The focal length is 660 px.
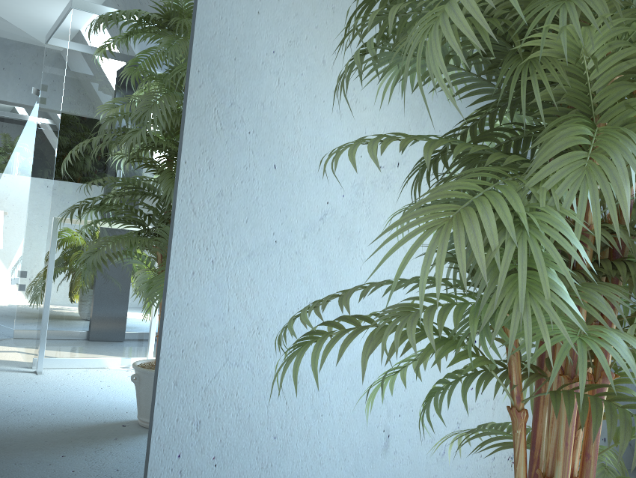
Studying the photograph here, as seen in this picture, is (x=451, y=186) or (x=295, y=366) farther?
(x=295, y=366)

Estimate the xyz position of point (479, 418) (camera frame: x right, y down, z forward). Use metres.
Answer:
(0.60, 0.67, 2.46)

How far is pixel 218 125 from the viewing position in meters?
1.90

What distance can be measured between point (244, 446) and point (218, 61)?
1124mm

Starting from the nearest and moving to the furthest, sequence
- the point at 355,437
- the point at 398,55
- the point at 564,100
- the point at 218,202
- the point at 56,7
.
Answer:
the point at 564,100 < the point at 398,55 < the point at 56,7 < the point at 218,202 < the point at 355,437

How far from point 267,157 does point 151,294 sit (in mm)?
518

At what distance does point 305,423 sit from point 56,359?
0.77 meters

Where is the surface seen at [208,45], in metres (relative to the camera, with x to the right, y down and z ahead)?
(-0.31, -0.55, 1.88)

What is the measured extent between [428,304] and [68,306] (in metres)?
1.18

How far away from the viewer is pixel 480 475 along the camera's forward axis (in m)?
2.48

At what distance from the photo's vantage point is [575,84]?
3.23 feet

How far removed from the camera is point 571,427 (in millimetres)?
1067

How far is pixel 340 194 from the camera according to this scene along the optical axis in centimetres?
212

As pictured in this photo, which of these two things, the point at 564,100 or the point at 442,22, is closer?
the point at 442,22

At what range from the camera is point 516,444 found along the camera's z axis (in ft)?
3.67

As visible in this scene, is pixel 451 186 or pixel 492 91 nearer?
pixel 451 186

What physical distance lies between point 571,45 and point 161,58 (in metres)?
1.23

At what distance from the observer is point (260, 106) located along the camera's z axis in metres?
1.96

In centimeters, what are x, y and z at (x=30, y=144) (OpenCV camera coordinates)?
(-72, -24, 168)

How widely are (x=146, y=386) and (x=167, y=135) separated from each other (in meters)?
0.69

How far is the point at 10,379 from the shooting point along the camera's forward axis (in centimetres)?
168

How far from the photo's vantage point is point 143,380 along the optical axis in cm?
185

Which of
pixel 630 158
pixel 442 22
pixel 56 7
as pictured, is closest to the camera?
pixel 442 22
